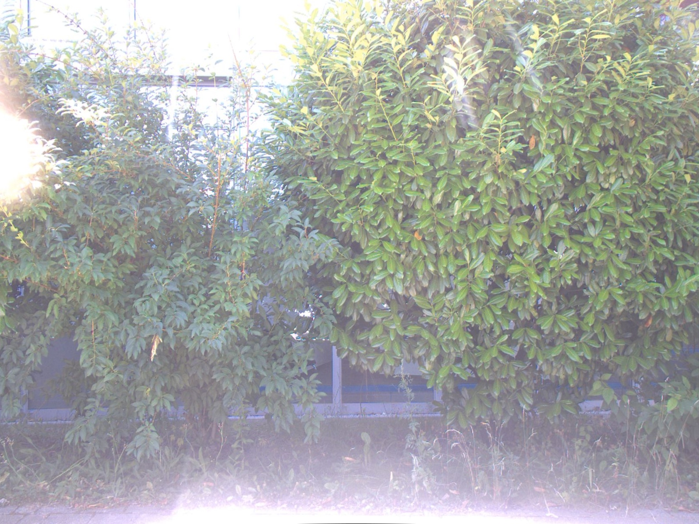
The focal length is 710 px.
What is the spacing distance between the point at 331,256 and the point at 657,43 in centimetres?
250

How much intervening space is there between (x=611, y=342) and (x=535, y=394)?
2.30ft

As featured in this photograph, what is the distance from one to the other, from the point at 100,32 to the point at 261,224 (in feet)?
5.46

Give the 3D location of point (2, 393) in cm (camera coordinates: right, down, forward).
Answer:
(-212, 77, 433)

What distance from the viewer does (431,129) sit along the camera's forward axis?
415cm

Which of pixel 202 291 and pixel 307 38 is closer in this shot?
pixel 202 291

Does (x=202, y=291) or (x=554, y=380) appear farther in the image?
(x=554, y=380)

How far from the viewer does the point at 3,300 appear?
431 cm

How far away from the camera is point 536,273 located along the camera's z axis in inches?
164

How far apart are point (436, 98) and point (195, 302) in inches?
71.5

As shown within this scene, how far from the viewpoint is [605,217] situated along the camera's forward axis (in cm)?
423

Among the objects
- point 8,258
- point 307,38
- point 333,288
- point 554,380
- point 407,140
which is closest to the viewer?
point 8,258

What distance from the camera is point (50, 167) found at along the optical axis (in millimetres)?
3665

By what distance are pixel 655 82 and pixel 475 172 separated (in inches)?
45.4

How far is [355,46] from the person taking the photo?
4156 millimetres

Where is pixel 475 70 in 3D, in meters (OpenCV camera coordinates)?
(0.72, -1.04, 4.02)

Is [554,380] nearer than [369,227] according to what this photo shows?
No

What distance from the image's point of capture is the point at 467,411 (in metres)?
4.82

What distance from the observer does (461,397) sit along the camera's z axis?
5.07 m

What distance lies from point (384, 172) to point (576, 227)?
1.25 meters

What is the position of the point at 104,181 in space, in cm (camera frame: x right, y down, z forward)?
(-137, -43, 395)

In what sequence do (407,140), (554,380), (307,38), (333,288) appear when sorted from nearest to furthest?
(407,140)
(307,38)
(333,288)
(554,380)

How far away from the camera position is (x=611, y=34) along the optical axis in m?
4.05
